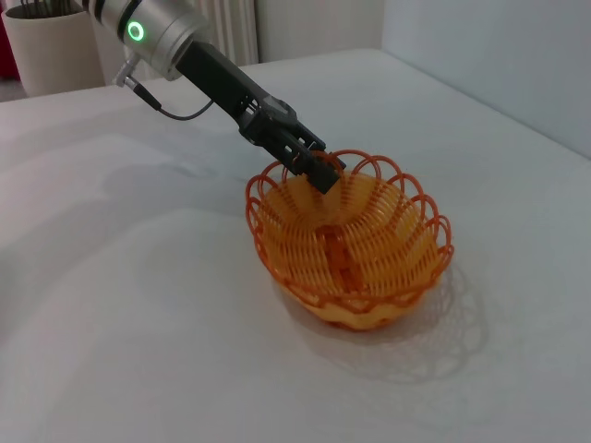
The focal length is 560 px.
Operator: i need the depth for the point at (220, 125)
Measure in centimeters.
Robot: 62
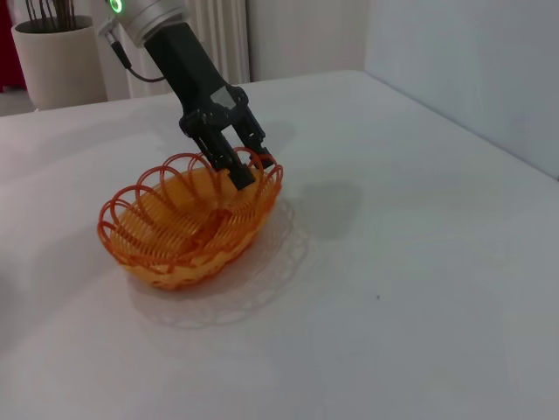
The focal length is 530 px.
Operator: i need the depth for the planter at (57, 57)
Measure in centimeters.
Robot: 192
